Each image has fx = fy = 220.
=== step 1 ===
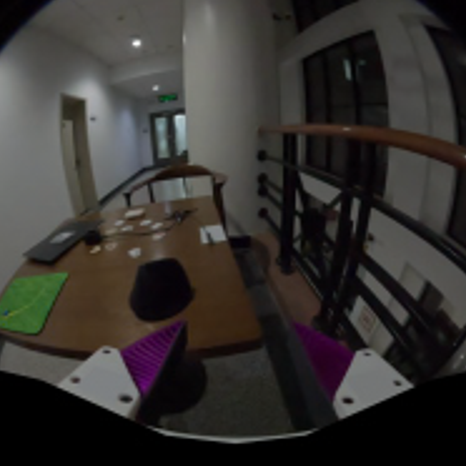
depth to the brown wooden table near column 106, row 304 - 33 cm.
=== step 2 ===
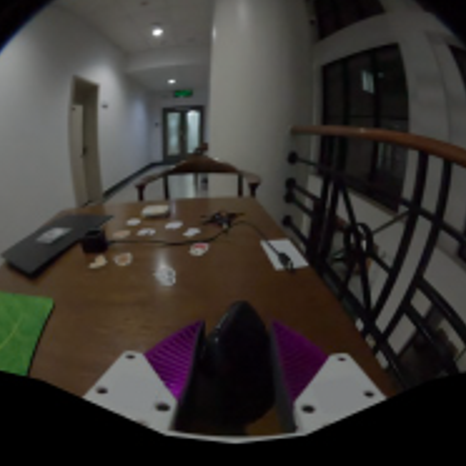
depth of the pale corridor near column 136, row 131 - 470 cm.
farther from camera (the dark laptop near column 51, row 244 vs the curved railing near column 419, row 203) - The curved railing.
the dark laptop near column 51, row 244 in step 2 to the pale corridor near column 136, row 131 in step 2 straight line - 544 cm.
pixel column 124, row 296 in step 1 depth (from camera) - 36 cm.
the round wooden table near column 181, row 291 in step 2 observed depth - 28 cm.
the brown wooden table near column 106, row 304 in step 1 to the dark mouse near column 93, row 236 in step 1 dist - 31 cm.
